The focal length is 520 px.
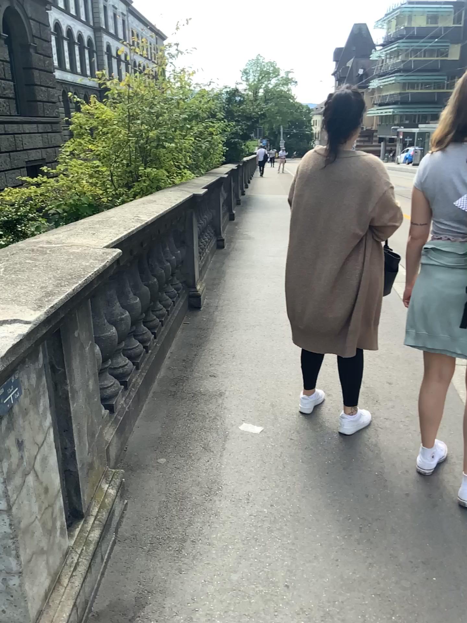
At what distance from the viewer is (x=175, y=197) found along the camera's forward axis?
3.98 metres

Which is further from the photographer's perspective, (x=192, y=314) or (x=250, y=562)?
(x=192, y=314)

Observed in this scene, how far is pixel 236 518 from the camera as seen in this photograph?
2064 millimetres

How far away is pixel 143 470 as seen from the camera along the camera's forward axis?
2.37 m

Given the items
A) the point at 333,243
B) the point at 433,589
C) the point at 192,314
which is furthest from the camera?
the point at 192,314

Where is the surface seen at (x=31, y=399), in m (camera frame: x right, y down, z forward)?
(-0.54, 0.25, 1.39)

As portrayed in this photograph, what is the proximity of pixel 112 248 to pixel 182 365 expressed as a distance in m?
1.73

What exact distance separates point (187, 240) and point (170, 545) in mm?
3296

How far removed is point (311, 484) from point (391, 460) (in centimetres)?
46

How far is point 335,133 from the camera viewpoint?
2.31 meters

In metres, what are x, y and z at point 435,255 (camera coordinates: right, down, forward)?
(0.79, -0.19, 2.02)

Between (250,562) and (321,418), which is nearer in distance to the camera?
(250,562)

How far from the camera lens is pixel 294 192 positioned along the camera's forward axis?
2520 millimetres

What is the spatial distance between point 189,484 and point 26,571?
3.18 ft

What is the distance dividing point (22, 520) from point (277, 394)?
76.5 inches

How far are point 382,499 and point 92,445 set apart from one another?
1220 millimetres

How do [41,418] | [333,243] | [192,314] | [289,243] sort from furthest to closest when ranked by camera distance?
1. [192,314]
2. [289,243]
3. [333,243]
4. [41,418]

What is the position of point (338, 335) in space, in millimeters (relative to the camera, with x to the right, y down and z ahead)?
(525, 155, 2574)

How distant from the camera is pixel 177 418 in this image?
9.21 ft

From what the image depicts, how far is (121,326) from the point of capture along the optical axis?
289 cm

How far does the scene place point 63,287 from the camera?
1.36 metres

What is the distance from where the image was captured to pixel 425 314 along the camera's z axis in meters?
2.08

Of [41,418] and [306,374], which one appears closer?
[41,418]
